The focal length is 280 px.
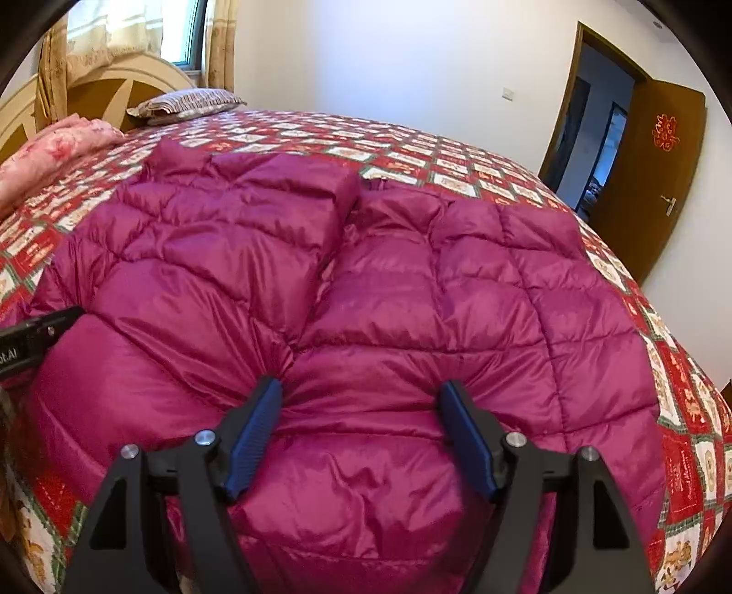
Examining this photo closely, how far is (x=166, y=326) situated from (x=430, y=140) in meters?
1.07

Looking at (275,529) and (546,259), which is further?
(546,259)

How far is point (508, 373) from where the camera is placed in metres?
0.11

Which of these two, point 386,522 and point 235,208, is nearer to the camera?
point 386,522

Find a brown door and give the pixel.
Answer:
[649,164]

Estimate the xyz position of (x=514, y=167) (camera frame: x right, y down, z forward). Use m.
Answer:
(0.563, -0.516, 0.796)

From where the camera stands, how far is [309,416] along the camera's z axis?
102mm

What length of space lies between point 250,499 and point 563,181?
4.46m

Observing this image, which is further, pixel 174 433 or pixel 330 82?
pixel 330 82

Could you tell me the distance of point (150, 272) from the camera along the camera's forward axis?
11.6 cm

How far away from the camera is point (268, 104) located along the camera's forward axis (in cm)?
175.3

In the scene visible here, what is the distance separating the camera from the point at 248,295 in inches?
4.75

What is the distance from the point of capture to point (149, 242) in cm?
13.8

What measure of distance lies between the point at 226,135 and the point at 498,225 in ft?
2.35

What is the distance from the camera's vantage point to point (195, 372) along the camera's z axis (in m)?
0.10

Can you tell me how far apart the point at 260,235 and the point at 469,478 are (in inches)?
5.67

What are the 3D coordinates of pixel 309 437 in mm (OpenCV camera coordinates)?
(-17, 46, 95)

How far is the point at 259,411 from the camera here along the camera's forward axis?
0.08 metres
